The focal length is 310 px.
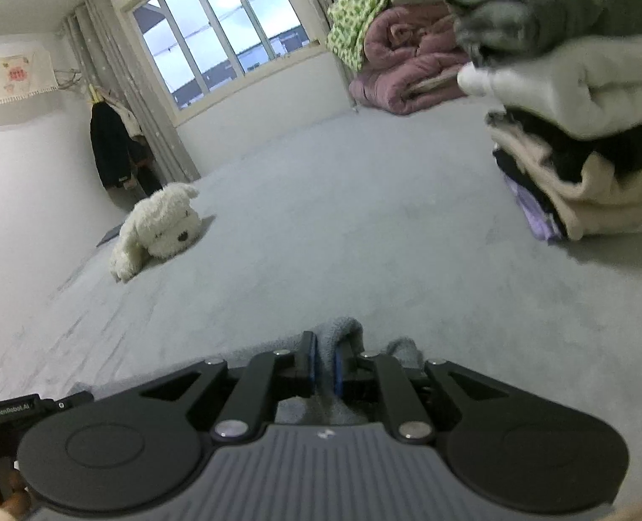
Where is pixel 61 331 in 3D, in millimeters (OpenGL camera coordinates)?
(-565, -152, -491)

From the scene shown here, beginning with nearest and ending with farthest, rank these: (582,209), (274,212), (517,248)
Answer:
(582,209) < (517,248) < (274,212)

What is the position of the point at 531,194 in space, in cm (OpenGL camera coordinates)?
(15.5, 4.9, -18.9)

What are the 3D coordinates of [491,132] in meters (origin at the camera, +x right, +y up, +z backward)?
(0.156, 0.118, -0.239)

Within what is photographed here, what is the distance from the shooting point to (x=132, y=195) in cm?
229.5

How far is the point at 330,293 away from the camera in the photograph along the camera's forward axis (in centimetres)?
24.1

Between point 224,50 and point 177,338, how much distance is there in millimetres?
2583

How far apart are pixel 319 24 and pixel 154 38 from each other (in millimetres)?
1445

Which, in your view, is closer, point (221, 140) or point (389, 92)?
point (389, 92)

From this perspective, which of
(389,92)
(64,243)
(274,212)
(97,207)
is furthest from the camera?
(97,207)

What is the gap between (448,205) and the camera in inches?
10.89

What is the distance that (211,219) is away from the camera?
0.61m

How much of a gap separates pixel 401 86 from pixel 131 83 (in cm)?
229.1

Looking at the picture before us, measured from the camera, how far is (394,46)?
2.212 feet

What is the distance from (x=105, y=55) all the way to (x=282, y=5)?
1535mm

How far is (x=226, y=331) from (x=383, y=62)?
78.6 cm

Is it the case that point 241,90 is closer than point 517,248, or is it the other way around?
point 517,248

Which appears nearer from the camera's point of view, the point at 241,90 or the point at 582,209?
the point at 582,209

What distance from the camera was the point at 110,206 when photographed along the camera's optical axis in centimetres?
205.4

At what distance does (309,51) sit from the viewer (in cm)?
196.0

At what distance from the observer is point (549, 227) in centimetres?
17.8

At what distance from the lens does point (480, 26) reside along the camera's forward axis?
0.13 meters

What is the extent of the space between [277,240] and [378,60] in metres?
0.65
